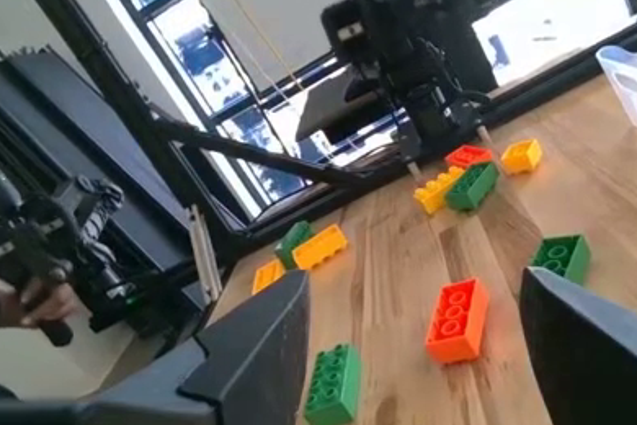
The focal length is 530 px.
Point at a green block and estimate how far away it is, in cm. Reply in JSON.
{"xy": [330, 411], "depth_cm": 37.2}
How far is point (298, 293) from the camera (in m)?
0.09
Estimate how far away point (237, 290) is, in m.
0.71
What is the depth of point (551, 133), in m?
0.63
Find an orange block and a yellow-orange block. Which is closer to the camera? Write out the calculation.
Orange block: pixel (453, 335), depth ≈ 36.3 cm
Yellow-orange block: pixel (325, 244), depth ≈ 64.6 cm
Compare the depths: 36.3 < 64.6
Answer: orange block
